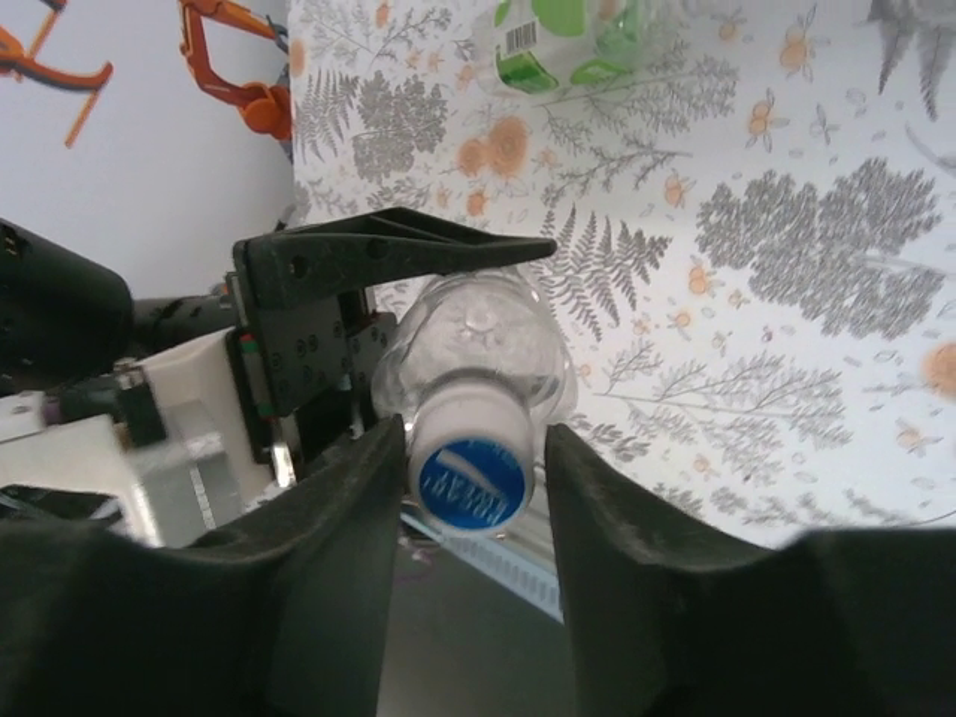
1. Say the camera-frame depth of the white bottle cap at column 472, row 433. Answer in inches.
5.1
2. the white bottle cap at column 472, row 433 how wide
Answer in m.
0.027
